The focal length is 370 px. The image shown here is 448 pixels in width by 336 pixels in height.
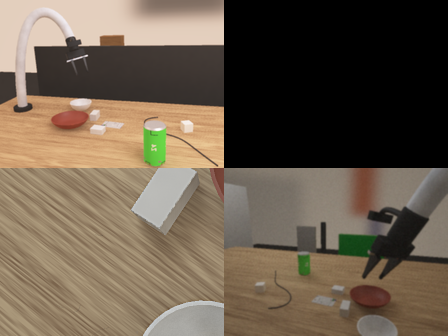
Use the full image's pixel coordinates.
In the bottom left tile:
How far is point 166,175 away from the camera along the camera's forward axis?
29.2 cm

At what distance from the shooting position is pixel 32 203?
35.9cm

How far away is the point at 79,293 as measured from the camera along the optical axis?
0.33 m

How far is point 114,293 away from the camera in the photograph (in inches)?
12.72

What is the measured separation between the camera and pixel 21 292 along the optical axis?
35.0 cm

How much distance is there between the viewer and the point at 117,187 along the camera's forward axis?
1.101 ft

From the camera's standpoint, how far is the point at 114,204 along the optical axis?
1.096ft
